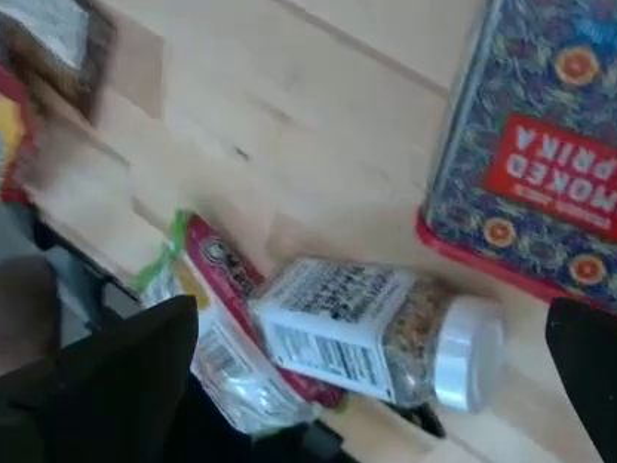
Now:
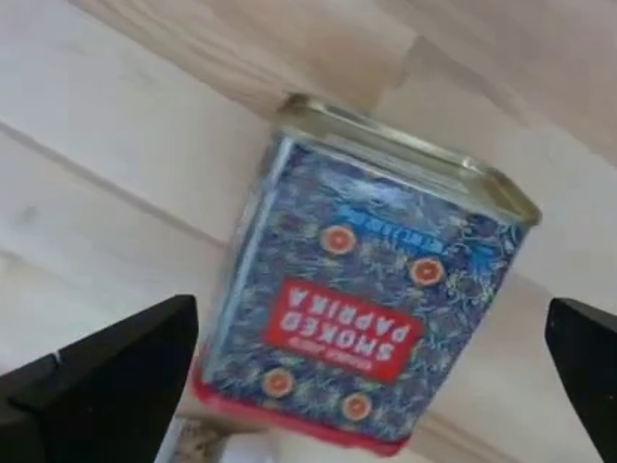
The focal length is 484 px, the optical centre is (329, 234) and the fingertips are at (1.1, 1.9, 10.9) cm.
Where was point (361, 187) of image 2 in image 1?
out of view
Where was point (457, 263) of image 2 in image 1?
out of view
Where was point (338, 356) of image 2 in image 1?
[570, 210]
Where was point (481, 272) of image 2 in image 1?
out of view
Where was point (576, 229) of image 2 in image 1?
out of view
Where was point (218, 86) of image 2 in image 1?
out of view
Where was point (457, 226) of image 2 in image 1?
out of view
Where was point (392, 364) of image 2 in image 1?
out of view
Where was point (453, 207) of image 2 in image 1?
out of view
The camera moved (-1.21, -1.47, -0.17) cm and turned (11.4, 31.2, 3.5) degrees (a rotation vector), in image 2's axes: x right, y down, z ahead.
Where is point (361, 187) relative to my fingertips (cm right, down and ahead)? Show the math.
In image 1: out of view, so can't triangulate
Estimated depth ≈ 10.5 cm
Right of the camera = (x - centre x) × depth / focal length = (361 - 329) × 10.5 / 484 = 0.7 cm
Down from the camera = (y - centre y) × depth / focal length = (187 - 234) × 10.5 / 484 = -1.0 cm
Offset = (right, down, depth) - fingertips = (0.7, -1.0, 10.5) - (1.1, 1.9, 10.9) = (-0.4, -2.9, -0.4) cm
Is that point where the fingertips would close? no
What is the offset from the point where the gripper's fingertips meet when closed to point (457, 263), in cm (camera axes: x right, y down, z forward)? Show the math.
In image 1: out of view, so can't triangulate
Estimated depth ≈ 11.3 cm
Right of the camera = (x - centre x) × depth / focal length = (457 - 329) × 11.3 / 484 = 3.0 cm
Down from the camera = (y - centre y) × depth / focal length = (263 - 234) × 11.3 / 484 = 0.7 cm
Offset = (right, down, depth) - fingertips = (3.0, 0.7, 11.3) - (1.1, 1.9, 10.9) = (1.9, -1.2, 0.4) cm
Is that point where the fingertips would close? maybe
